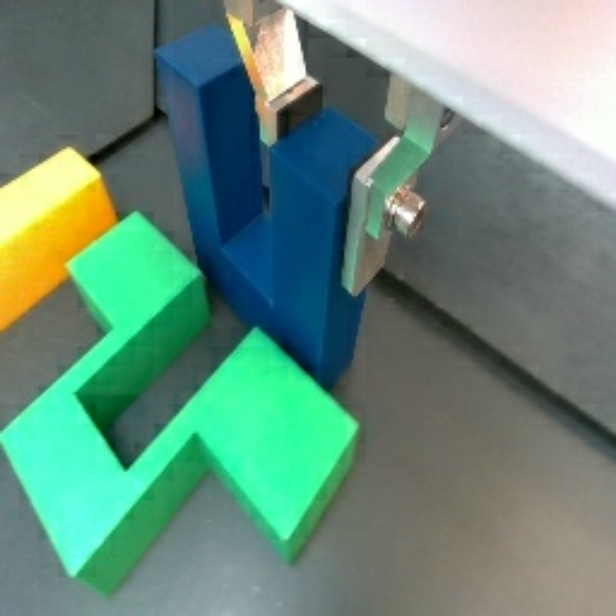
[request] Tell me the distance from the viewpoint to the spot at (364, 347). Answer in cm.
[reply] 21.1 centimetres
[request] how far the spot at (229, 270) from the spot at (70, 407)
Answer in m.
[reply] 0.091 metres
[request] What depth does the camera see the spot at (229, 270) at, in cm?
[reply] 21.0 centimetres
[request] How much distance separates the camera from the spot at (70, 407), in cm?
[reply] 15.9 centimetres
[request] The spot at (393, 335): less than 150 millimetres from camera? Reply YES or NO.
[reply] NO
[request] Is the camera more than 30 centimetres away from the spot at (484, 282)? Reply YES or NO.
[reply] NO
